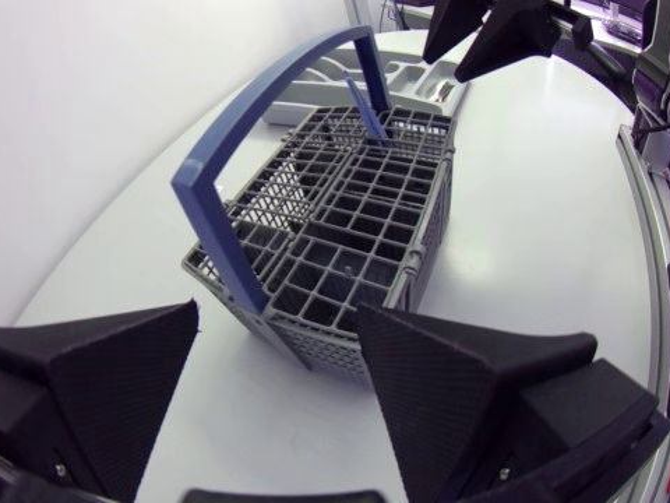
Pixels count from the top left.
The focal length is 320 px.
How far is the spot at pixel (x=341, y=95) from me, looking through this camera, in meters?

0.501 m

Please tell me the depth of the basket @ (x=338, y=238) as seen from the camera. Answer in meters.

0.206 m

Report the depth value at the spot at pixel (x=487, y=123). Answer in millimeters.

430 mm

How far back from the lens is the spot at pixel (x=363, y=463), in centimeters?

20.8 cm

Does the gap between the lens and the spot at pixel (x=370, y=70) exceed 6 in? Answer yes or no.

yes

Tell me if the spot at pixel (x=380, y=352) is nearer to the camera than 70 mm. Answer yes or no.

no

